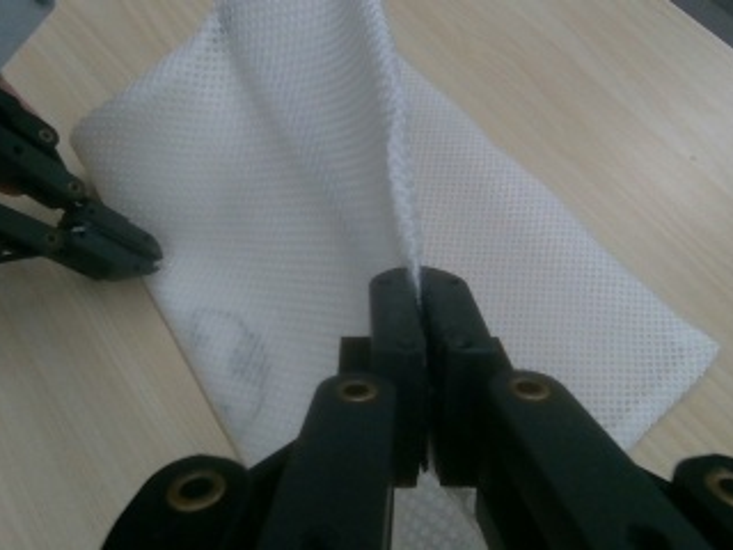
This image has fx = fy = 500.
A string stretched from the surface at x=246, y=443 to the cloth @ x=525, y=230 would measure 18.2 centimeters.
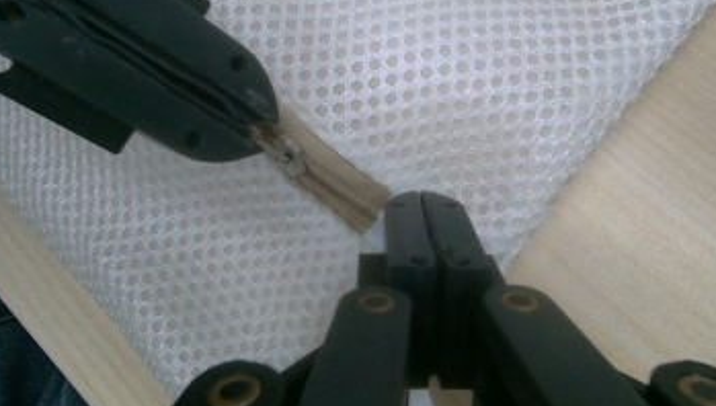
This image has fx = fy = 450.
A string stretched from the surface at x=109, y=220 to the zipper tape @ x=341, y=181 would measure 6.4 centimeters.
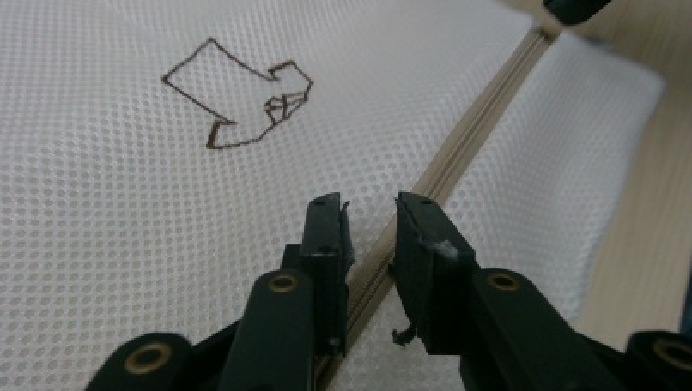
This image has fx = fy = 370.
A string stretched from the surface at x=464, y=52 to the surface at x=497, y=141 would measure 7.7 centimeters.
